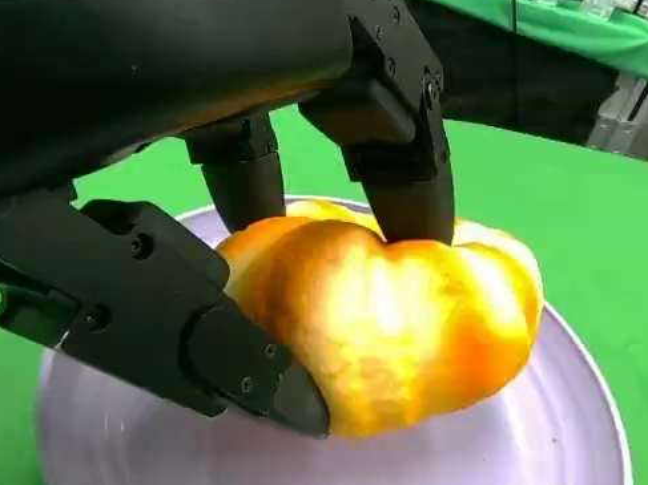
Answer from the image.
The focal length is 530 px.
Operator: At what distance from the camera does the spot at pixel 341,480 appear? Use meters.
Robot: I'd estimate 0.172 m.
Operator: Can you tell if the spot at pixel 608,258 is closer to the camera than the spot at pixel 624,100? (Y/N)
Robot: Y
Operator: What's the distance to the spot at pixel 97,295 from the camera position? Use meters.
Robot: 0.082 m, roughly.
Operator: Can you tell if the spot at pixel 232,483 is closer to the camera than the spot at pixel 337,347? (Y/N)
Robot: N
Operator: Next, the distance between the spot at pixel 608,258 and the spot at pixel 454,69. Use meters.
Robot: Roughly 0.548 m.
